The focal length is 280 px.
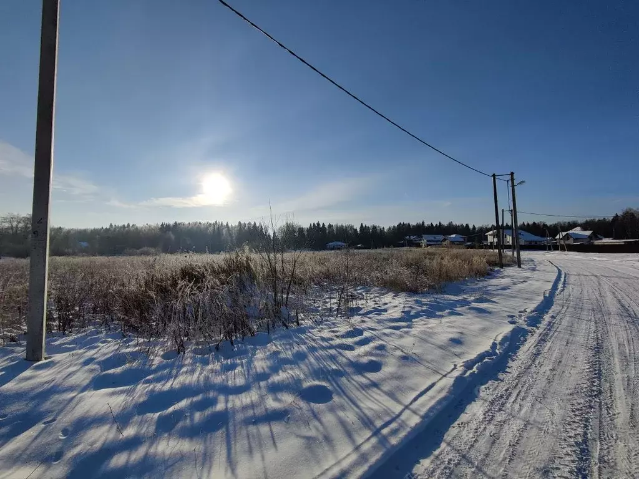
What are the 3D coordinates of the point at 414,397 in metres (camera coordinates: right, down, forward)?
(0.97, 1.61, 2.84)

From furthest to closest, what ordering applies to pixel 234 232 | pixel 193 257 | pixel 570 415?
1. pixel 234 232
2. pixel 193 257
3. pixel 570 415

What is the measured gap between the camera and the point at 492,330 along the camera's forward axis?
16.4 ft

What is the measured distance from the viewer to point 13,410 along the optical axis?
8.03 ft

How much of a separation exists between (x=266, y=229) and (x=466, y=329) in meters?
4.48

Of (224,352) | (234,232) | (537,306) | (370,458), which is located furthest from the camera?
(234,232)

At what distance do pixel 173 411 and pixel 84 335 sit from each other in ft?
9.95

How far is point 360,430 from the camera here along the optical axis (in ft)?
7.63

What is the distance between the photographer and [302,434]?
229cm

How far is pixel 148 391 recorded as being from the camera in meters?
2.87

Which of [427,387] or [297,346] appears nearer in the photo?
[427,387]

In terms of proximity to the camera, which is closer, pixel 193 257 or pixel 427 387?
pixel 427 387

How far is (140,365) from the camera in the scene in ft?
11.3

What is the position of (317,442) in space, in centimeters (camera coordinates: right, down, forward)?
(-1, 159, 219)

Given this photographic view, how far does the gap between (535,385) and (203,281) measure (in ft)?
18.8

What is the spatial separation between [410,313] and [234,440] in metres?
4.75

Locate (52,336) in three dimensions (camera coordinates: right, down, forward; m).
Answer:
(-4.16, 1.51, 4.35)

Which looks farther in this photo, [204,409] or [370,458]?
[204,409]

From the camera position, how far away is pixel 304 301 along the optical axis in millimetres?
6680

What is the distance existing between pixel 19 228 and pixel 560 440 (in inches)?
1892

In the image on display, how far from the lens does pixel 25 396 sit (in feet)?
8.63

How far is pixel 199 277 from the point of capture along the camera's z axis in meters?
6.60

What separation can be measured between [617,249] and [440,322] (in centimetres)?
4904
